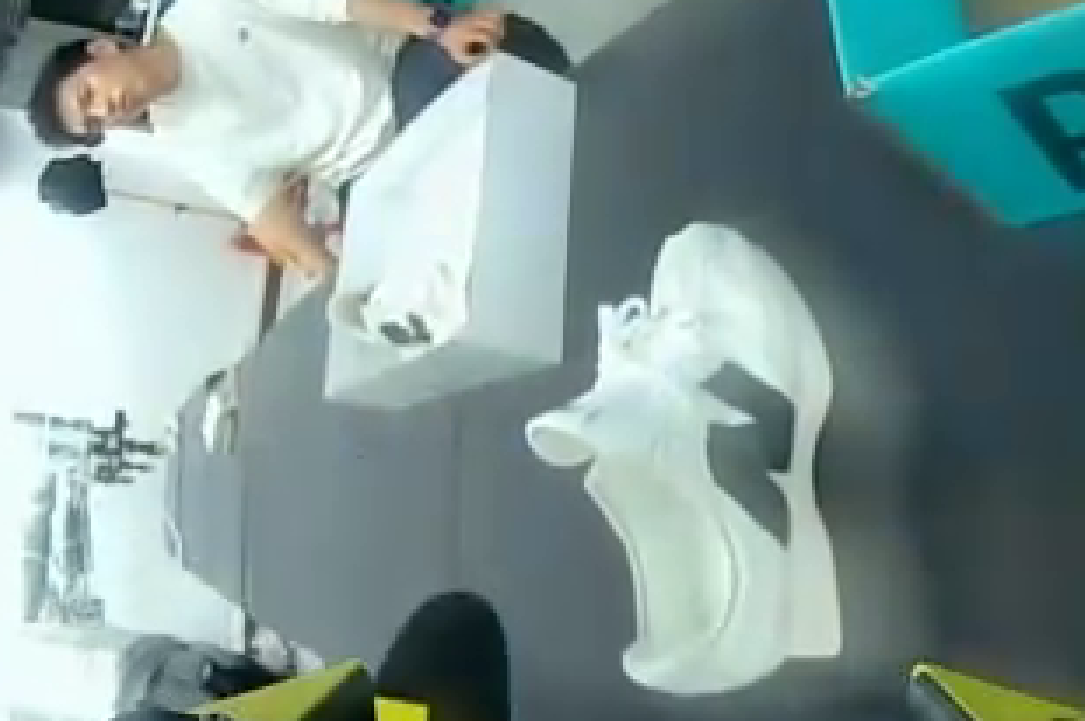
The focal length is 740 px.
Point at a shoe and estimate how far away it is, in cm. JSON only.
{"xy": [708, 456], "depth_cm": 38.4}
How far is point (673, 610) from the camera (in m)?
0.392
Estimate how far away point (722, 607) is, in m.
0.375
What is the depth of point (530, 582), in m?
0.648
